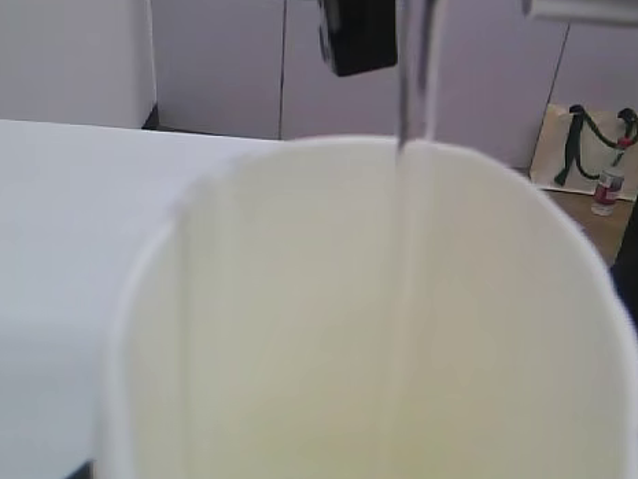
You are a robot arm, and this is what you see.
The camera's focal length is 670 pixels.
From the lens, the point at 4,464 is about 23.0 cm away.
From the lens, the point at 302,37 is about 190.6 cm away.
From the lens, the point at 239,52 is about 190.1 cm away.
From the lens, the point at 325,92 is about 199.4 cm away.
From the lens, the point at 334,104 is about 201.6 cm away.
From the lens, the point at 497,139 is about 216.5 cm away.
